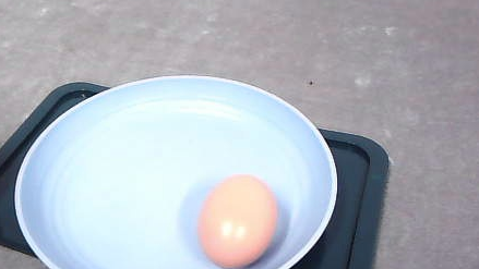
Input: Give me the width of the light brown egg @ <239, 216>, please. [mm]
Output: 43
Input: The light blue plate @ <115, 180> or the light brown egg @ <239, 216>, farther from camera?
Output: light blue plate
